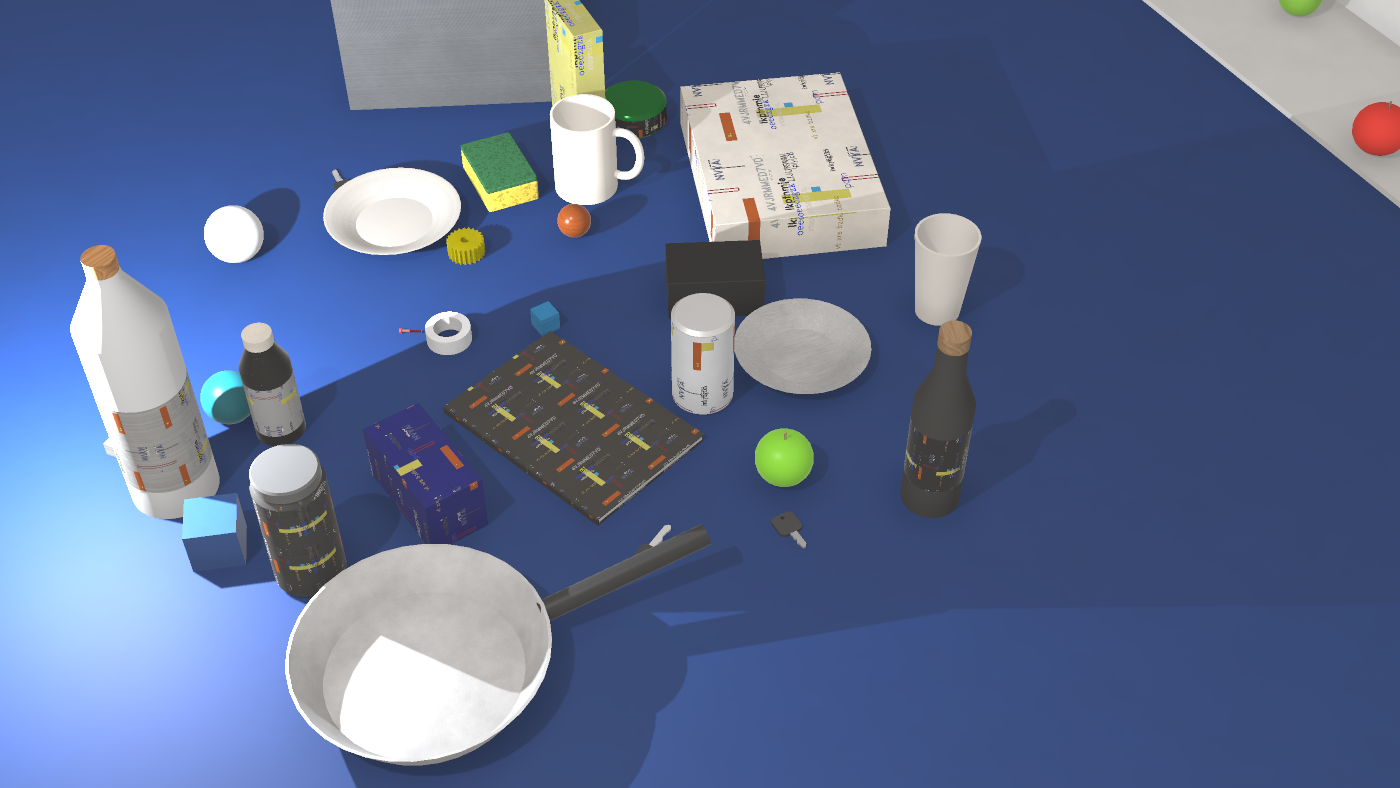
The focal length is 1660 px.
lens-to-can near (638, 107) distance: 2.1 metres
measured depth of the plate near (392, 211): 2.0 metres
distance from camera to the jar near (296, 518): 1.5 metres
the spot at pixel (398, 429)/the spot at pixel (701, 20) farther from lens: the spot at pixel (701, 20)
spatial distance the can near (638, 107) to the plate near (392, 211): 0.3 metres
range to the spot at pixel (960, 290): 1.8 metres
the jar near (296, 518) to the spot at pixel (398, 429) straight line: 0.2 metres
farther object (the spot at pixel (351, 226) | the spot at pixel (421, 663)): the spot at pixel (351, 226)
